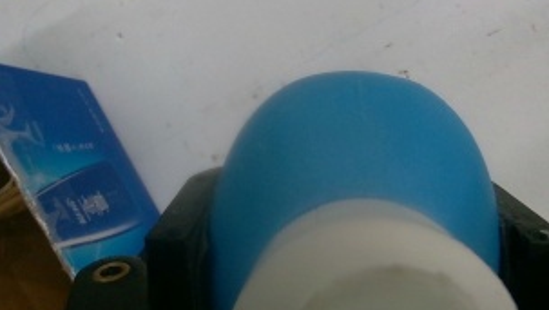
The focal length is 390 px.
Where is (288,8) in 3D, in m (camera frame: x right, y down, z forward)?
(0.015, -0.147, 0.399)

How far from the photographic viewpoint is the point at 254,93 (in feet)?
1.339

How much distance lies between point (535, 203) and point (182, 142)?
0.379 meters

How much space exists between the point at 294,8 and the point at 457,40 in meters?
0.168

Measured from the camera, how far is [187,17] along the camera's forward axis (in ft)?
1.330

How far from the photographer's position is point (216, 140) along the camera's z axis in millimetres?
414

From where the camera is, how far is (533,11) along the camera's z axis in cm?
38.4

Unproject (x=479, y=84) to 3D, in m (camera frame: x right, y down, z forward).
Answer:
(0.210, -0.072, 0.393)

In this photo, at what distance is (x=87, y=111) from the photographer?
38.7cm

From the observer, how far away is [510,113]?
15.50 inches

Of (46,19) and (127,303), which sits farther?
(46,19)

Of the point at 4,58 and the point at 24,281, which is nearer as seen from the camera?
the point at 24,281

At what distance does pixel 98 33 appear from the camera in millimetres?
412

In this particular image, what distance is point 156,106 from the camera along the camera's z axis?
1.361ft

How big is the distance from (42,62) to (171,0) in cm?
14.8

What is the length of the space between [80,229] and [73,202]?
0.021 m

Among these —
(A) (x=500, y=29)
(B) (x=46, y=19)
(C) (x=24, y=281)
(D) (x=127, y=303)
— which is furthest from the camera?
(B) (x=46, y=19)

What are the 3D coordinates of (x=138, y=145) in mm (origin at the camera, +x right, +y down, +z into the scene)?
(-141, -9, 419)

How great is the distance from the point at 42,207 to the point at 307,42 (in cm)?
27.4

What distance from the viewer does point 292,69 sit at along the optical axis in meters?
0.403

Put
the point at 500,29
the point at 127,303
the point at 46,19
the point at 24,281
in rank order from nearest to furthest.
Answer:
the point at 127,303 → the point at 24,281 → the point at 500,29 → the point at 46,19

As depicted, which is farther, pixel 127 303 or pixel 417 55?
pixel 417 55

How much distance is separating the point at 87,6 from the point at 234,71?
161mm
